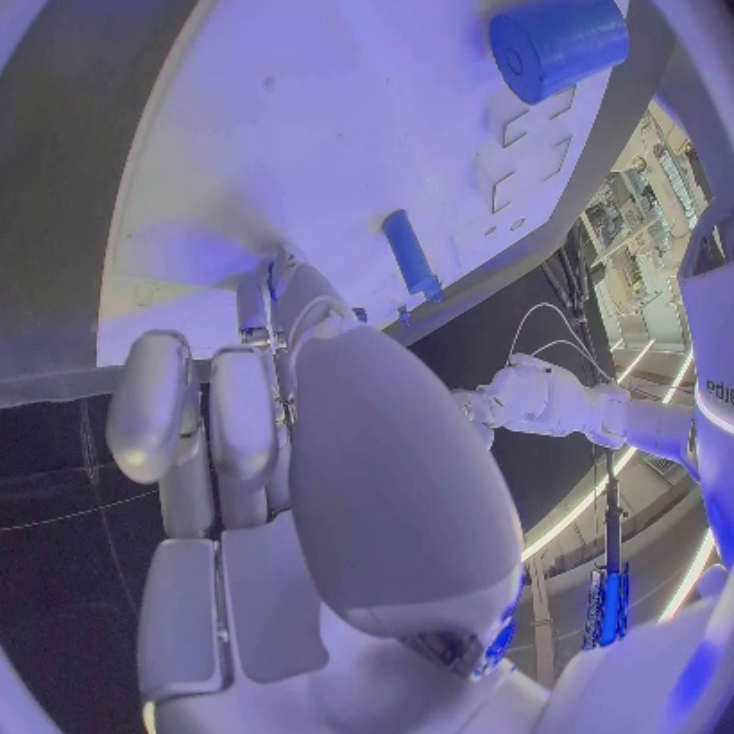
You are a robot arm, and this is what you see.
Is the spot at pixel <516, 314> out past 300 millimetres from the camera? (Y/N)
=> Y.
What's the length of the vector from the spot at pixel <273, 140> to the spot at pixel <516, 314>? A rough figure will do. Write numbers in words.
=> Eight hundred fourteen millimetres.
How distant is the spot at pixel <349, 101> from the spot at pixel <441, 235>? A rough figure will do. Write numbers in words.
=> One hundred forty-eight millimetres.
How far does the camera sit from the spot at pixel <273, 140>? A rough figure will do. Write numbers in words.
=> Seventy-two millimetres.
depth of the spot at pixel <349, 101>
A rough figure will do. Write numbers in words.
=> Seventy-one millimetres.
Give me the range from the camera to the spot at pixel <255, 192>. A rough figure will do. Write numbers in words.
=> Eighty-nine millimetres.
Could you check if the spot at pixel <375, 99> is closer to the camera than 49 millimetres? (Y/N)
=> N.
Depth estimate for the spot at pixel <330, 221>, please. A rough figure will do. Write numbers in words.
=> One hundred thirty millimetres.
